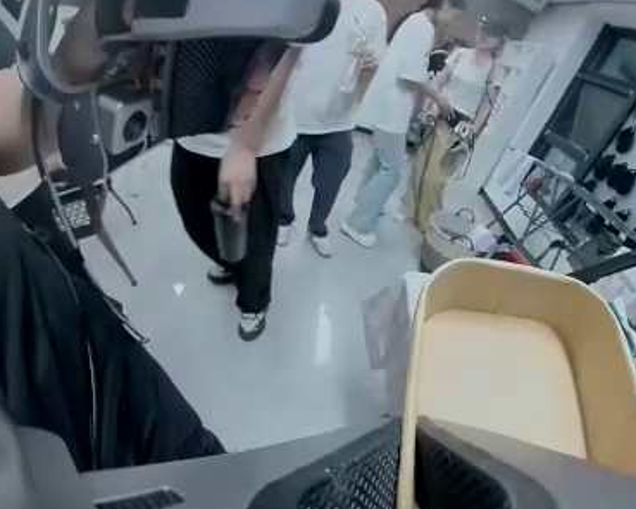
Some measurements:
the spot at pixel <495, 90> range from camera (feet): 4.8
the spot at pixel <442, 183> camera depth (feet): 6.5
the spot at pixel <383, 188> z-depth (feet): 6.0
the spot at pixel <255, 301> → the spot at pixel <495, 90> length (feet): 6.9
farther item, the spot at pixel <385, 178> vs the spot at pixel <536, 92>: spot at pixel <536, 92>
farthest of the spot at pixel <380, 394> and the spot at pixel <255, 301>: spot at pixel <255, 301>
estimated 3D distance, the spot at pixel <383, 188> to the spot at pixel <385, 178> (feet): 0.3
